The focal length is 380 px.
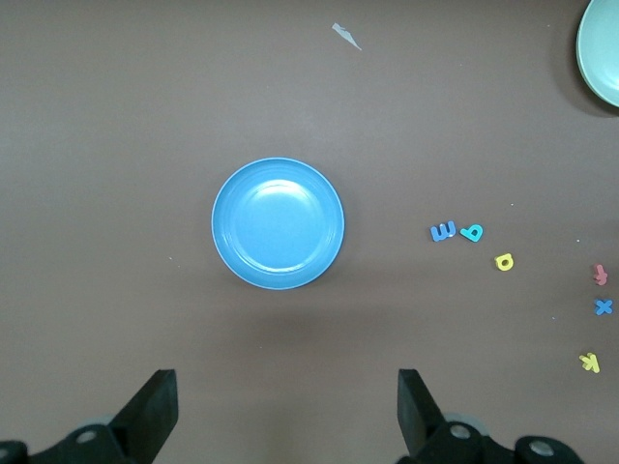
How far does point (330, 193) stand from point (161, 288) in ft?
1.010

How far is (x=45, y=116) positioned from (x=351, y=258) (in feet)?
1.690

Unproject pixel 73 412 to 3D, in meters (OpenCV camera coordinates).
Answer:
(-0.402, 0.295, 0.623)

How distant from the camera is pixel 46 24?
0.549 metres

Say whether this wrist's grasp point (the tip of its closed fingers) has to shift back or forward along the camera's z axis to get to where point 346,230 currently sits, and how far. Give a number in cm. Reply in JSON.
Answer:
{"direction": "forward", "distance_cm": 41.8}

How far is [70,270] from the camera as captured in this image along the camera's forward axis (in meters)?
0.594

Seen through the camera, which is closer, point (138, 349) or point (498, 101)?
point (498, 101)

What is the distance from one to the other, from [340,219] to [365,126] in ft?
0.480

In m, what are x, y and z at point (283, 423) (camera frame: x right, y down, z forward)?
(-0.048, 0.313, 0.621)

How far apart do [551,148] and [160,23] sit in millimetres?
615

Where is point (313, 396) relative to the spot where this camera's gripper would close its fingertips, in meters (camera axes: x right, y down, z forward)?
(0.012, 0.202, 0.450)

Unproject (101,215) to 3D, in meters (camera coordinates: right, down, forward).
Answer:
(-0.331, -0.033, 0.582)

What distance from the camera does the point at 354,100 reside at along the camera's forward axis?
1.832 feet

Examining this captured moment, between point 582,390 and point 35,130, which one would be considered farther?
point 582,390

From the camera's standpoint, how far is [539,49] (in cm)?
54.8

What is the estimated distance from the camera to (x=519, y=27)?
1.786ft

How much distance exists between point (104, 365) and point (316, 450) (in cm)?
37.9

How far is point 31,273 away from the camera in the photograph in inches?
23.42

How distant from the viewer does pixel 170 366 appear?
24.04 inches

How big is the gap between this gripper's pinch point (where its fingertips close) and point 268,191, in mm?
427

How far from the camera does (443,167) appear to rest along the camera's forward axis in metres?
0.569

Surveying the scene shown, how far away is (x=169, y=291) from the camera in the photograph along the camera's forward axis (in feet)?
1.957

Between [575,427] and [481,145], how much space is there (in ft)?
1.621

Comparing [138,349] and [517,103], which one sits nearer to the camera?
[517,103]

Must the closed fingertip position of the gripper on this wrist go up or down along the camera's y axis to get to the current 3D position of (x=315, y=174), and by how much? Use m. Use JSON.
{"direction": "up", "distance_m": 0.154}
